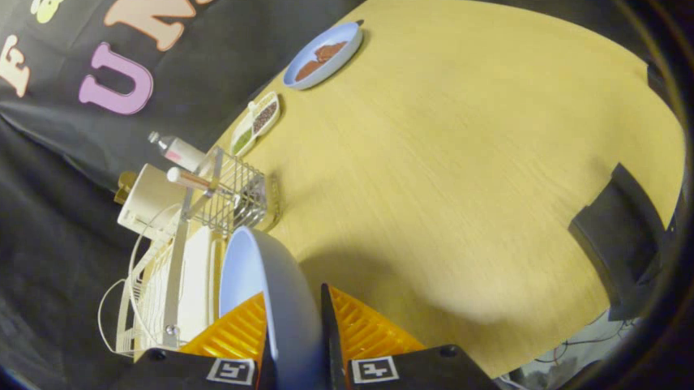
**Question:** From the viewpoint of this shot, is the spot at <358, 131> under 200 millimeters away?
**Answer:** no

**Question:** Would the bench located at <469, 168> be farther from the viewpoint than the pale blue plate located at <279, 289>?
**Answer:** yes

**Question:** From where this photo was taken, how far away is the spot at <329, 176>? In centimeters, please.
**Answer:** 29.9 centimeters

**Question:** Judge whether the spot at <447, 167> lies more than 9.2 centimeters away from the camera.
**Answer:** yes

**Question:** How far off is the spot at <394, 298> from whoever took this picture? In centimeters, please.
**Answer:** 18.1 centimeters

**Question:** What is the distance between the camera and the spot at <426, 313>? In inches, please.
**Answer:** 6.4 inches

